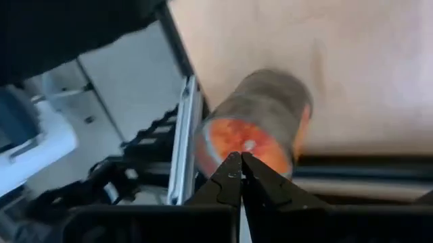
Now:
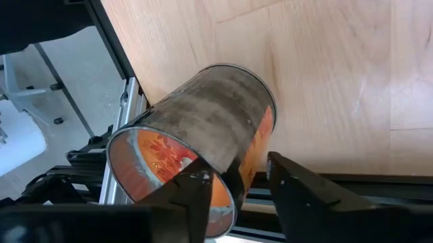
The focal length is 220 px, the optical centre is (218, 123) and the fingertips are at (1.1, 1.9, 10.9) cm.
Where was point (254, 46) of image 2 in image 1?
[303, 50]
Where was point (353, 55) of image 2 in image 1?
[390, 54]
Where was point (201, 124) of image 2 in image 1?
[266, 114]
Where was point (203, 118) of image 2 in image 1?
[266, 110]
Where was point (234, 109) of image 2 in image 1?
[285, 104]
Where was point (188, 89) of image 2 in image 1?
[249, 89]
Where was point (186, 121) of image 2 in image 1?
[256, 112]
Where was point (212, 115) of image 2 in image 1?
[271, 108]
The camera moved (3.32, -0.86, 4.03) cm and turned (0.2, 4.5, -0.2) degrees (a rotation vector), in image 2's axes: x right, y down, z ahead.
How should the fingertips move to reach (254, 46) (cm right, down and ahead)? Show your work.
Match in image 1: (303, 50)
Lens distortion: small
Corrected for the turn = (303, 50) rotated by (-0.2, -4.5, 0.2) degrees = (284, 53)
Parallax in x = 284 - 254 = 30 px
Pixels from centre = 284 - 218 = 66 px
Depth = (focal length * move right - pixels from centre * move ahead) / parallax = (220 * 3.32 - 66 * 4.03) / 30 = (730.4 - 265.98) / 30 = 464.42 / 30 = 15.5 cm
Right of the camera = (x - centre x) * depth / focal length = (254 - 218) * 15.5 / 220 = 2.5 cm
Down from the camera = (y - centre y) * depth / focal length = (46 - 123) * 15.5 / 220 = -5.4 cm
From the fingertips = (right, down, depth) - fingertips = (2.5, -5.4, 15.5) - (1.1, 1.9, 10.9) = (1.4, -7.3, 4.6) cm
Between the fingers? no
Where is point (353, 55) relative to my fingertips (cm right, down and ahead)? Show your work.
Match in image 1: (390, 54)
Lens distortion: small, but there's too little parallax to triangulate reliably
Estimated depth ~ 13.1 cm
Right of the camera ~ 8.1 cm
Down from the camera ~ -4.2 cm
From the fingertips = (right, down, depth) - fingertips = (8.1, -4.2, 13.1) - (1.1, 1.9, 10.9) = (7.0, -6.1, 2.2) cm
Between the fingers? no
